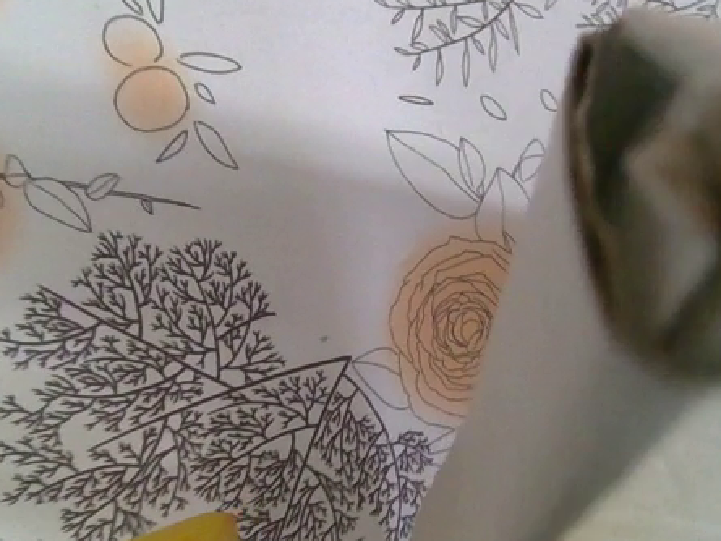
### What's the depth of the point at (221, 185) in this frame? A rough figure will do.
Estimated at 114 mm.

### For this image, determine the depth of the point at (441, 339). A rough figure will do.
Maybe 133 mm.

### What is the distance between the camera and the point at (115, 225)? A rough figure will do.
That's 106 mm.

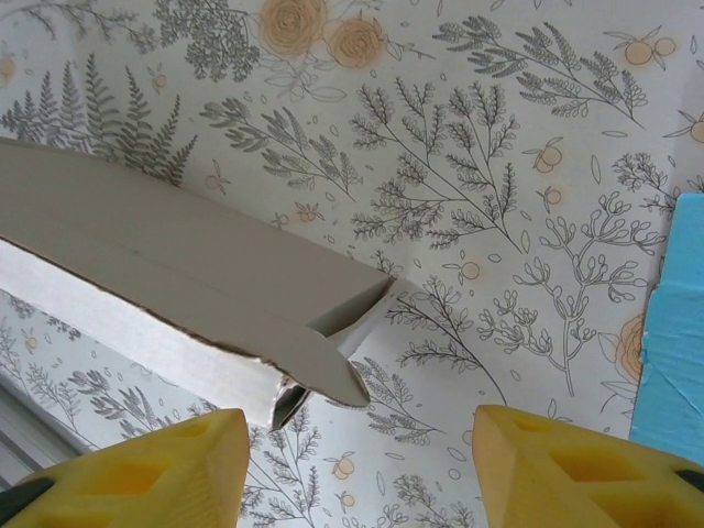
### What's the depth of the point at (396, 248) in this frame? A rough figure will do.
Estimated at 235 mm.

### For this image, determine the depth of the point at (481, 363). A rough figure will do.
Maybe 226 mm.

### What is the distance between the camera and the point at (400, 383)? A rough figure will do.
That's 237 mm.

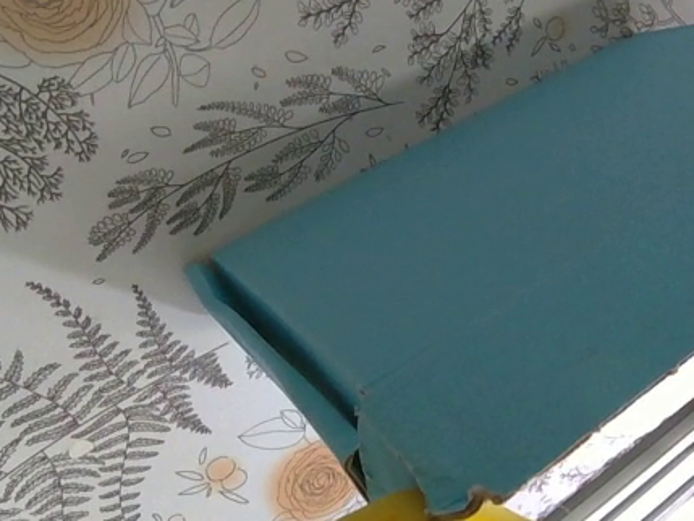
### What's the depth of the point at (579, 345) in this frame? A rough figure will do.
Estimated at 95 mm.

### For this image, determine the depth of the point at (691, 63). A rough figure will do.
Maybe 190 mm.

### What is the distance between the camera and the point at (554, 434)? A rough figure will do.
That's 83 mm.

